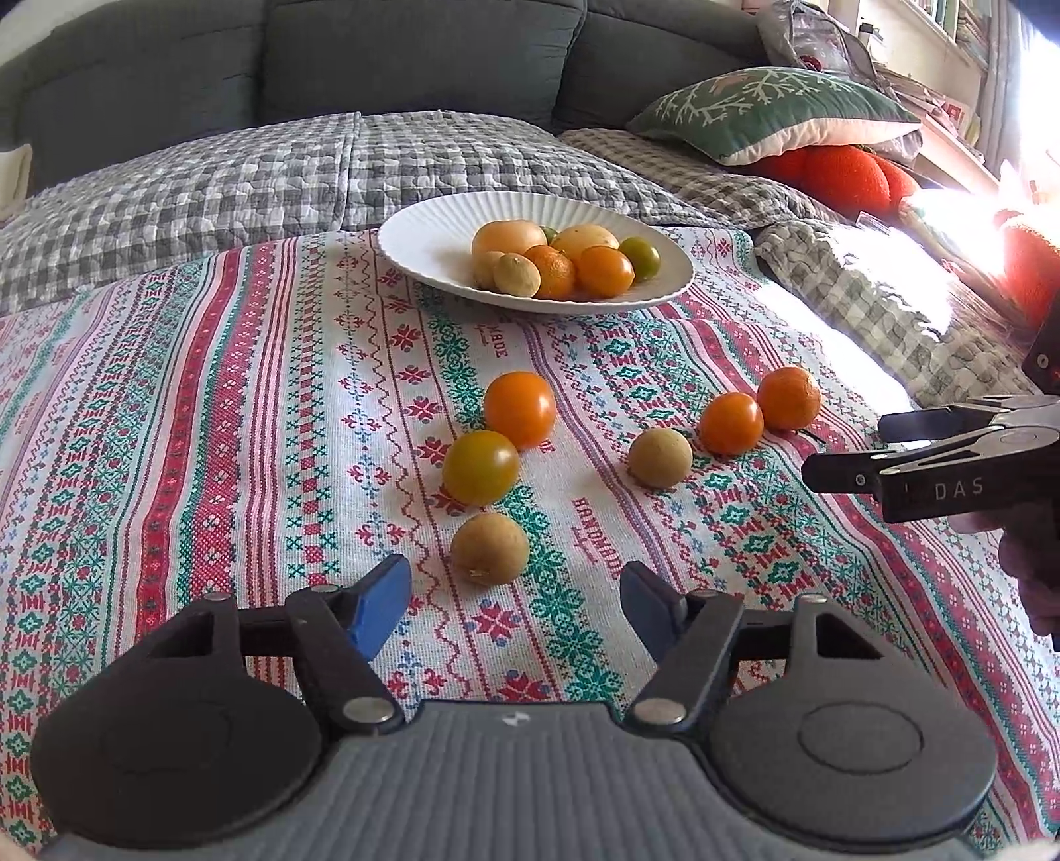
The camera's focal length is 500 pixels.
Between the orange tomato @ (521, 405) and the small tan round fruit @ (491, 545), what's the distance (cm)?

My estimate is 7.3 cm.

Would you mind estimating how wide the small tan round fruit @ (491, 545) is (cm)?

Something like 2.6 cm.

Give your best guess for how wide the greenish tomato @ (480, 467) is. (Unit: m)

About 0.030 m.

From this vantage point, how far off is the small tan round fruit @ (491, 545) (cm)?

The small tan round fruit @ (491, 545) sits about 15.9 cm away.

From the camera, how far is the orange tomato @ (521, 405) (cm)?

Depth: 21.0 cm.

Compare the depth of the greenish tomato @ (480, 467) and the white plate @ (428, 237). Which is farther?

I'd go with the white plate.

